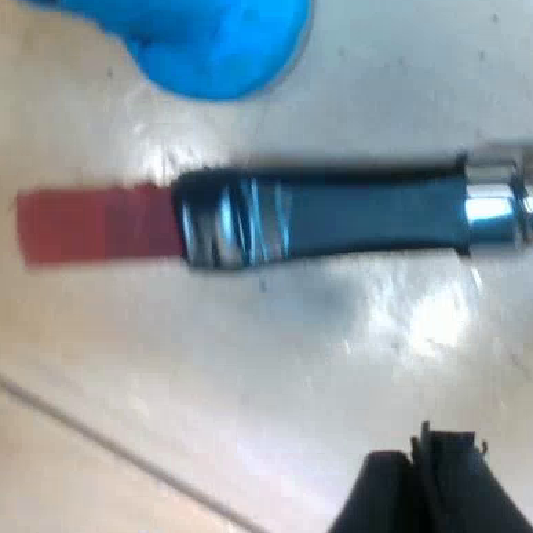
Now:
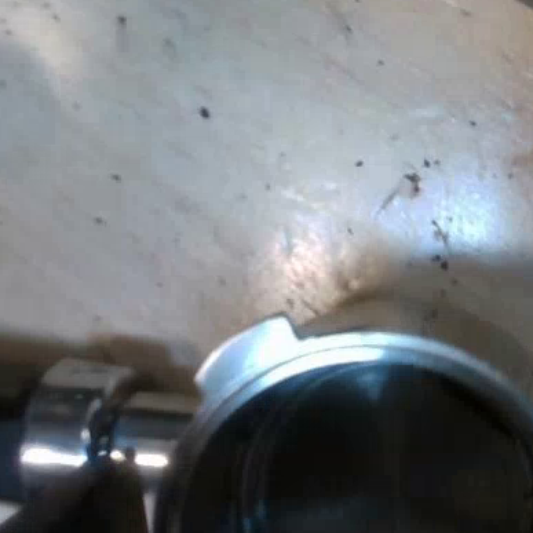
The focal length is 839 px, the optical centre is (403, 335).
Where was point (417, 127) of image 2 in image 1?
out of view
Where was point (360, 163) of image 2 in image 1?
out of view
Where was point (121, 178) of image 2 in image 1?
[498, 17]
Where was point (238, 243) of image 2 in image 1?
out of view
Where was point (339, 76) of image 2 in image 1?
out of view
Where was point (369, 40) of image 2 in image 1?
out of view
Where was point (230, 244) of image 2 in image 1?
out of view
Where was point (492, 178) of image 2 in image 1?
out of view
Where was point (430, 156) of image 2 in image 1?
out of view
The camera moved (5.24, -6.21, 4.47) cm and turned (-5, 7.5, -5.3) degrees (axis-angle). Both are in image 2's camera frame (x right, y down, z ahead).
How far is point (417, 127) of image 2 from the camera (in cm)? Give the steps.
Match in image 1: out of view, so can't triangulate
Depth by eye ≈ 13.4 cm
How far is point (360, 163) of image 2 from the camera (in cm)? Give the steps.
Match in image 1: out of view, so can't triangulate
Depth by eye ≈ 13.7 cm
